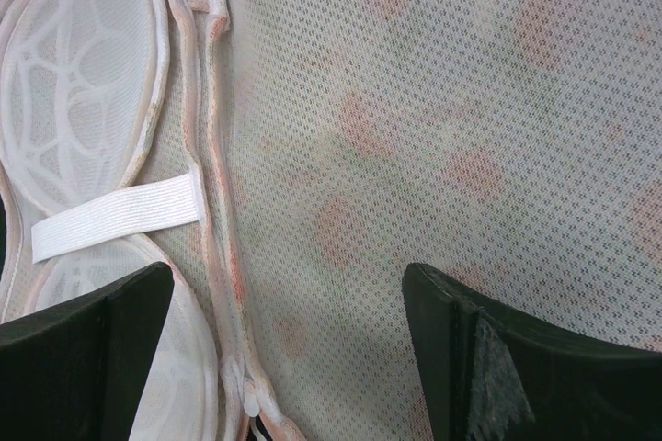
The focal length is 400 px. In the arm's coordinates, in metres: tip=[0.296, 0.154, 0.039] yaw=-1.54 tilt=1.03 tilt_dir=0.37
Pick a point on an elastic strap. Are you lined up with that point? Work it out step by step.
Elastic strap: at (116, 214)
Spot straight below the gripper: (316, 267)
Error right in the picture ~ -0.092 m
Error up in the picture ~ 0.025 m
Picture right, in the arm's axes = (cos(yaw), sin(yaw)) = (cos(-1.54), sin(-1.54)) = (0.031, -1.000)
Picture up, in the arm's axes = (-sin(yaw), cos(yaw)) = (1.000, 0.031)
Move = error right * picture right + error up * picture up = -0.092 * (0.031, -1.000) + 0.025 * (1.000, 0.031) = (0.022, 0.093) m
Target = tip + move = (0.296, 0.154) + (0.022, 0.093) = (0.318, 0.247) m
Length of the move = sqrt(0.022**2 + 0.093**2) = 0.096 m
Lined up (within 0.02 m)? 0.096 >= 0.02, so no
